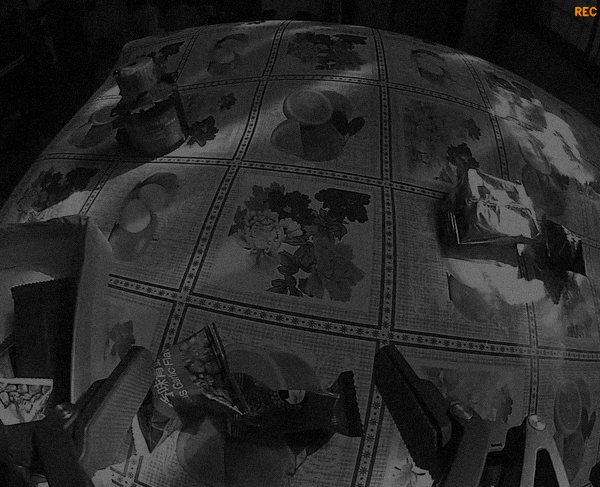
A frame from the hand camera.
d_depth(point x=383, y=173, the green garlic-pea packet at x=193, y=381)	4.3 in
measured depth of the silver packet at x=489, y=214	7.4 in
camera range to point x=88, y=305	5.2 in
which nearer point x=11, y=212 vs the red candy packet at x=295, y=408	the red candy packet at x=295, y=408
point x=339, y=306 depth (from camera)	6.6 in
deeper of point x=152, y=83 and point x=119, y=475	point x=152, y=83
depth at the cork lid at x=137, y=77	6.8 in
